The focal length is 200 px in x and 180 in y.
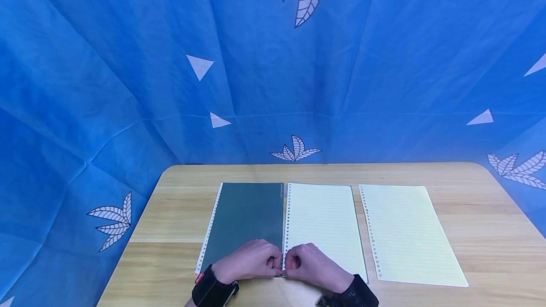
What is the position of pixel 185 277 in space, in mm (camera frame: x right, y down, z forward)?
(-208, 305, 446)

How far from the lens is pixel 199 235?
0.509 metres

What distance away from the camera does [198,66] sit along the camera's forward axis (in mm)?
386

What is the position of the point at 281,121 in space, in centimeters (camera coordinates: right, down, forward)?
(0.7, -8.9, 50.1)

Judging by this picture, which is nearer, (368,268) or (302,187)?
(368,268)

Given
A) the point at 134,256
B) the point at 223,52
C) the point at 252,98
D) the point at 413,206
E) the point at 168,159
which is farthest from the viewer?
the point at 168,159

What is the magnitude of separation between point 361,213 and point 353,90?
344 mm

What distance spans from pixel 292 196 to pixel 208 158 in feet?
0.964

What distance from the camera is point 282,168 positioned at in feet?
2.090

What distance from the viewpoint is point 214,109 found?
46.5 cm

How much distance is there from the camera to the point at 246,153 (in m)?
0.602

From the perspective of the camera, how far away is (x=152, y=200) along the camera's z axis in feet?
1.916

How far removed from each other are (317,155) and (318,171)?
5.8 cm

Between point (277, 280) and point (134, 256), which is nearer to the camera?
point (277, 280)

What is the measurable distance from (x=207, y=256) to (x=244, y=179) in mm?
237

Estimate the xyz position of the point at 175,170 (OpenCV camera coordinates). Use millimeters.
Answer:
(-335, 60, 653)

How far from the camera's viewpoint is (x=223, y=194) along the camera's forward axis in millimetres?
581

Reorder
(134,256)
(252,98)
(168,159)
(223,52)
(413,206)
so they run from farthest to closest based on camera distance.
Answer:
1. (168,159)
2. (413,206)
3. (134,256)
4. (252,98)
5. (223,52)

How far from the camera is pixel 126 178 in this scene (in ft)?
1.710

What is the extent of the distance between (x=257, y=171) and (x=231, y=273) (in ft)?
1.073

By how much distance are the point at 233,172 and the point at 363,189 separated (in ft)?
1.291

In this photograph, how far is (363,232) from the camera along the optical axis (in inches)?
19.52

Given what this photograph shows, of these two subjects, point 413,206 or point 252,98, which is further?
point 413,206
